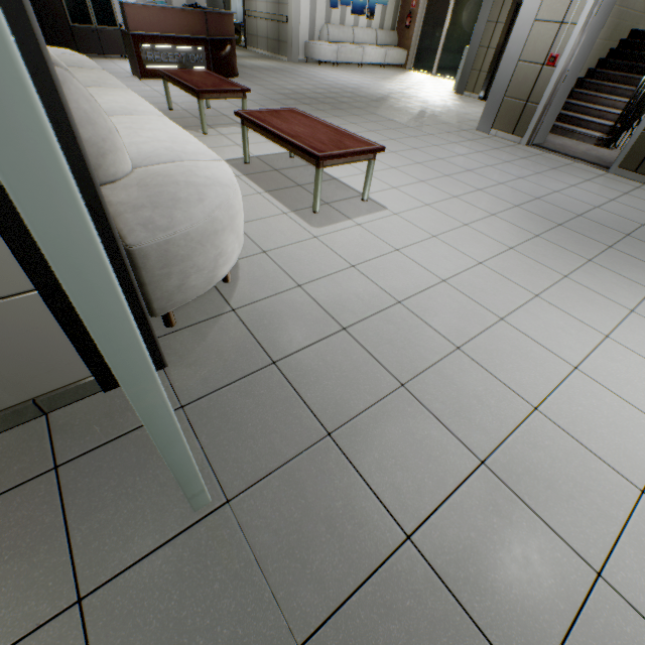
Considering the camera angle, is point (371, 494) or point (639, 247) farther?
point (639, 247)

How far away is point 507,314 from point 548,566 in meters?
1.50

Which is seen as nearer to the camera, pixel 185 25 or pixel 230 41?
pixel 185 25

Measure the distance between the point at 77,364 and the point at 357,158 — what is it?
8.95 ft

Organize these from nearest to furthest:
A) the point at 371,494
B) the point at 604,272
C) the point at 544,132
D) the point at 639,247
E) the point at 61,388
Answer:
1. the point at 371,494
2. the point at 61,388
3. the point at 604,272
4. the point at 639,247
5. the point at 544,132

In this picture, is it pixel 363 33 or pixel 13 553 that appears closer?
pixel 13 553

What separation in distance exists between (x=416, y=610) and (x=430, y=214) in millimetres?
3186

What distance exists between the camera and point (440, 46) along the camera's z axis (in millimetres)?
12180

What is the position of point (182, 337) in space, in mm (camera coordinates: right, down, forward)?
(-796, 83, 1839)

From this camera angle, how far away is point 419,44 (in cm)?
1284

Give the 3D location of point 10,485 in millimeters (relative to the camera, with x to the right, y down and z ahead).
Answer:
(-1189, 621, 1229)

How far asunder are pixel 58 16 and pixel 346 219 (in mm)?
9867

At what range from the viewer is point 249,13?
1243 centimetres

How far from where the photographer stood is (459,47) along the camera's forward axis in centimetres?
1177

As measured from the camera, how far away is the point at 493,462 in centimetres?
147

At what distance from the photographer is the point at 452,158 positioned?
4.84m

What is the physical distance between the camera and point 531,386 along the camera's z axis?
5.95 ft

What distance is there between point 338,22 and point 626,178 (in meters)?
11.8

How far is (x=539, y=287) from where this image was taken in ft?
8.34

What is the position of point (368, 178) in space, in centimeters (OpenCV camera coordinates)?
(46, -145, 325)

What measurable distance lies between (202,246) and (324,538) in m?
1.45

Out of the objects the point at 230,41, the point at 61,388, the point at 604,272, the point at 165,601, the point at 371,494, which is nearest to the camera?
the point at 165,601

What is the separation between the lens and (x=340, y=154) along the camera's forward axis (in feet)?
9.18
